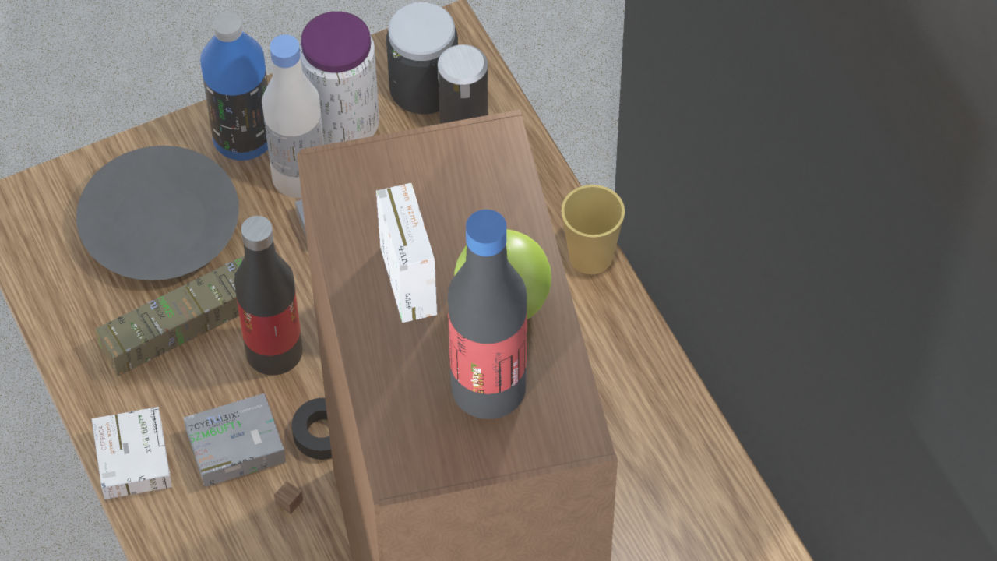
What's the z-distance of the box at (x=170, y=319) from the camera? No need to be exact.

I'd estimate 9 ft.

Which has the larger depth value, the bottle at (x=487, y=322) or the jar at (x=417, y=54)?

Farther: the jar

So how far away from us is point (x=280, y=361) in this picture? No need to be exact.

Somewhere near 9 ft.

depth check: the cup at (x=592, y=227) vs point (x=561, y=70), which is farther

Point (x=561, y=70) is the farther one.

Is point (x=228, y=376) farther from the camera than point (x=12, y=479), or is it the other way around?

Point (x=12, y=479) lies farther out.

